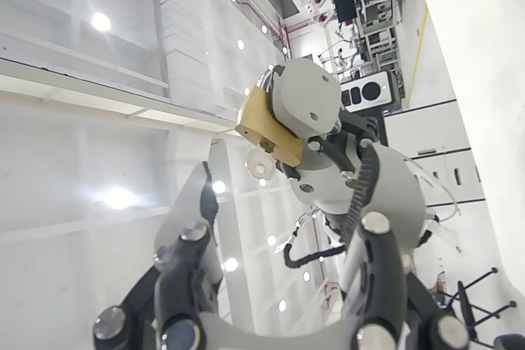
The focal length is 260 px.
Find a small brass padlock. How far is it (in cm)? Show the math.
Pixel: (266, 127)
Opposite edges: (242, 105), (303, 146)
Size in pixels = sqrt((303 - 242)**2 + (146 - 105)**2) = 73 px
Actual size ~ 6.2 cm
Depth = focal length * actual size / size in pixels = 260 * 6.2 / 73 = 22.1 cm
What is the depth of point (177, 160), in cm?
396.6
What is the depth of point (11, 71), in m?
1.997
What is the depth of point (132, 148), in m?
3.713
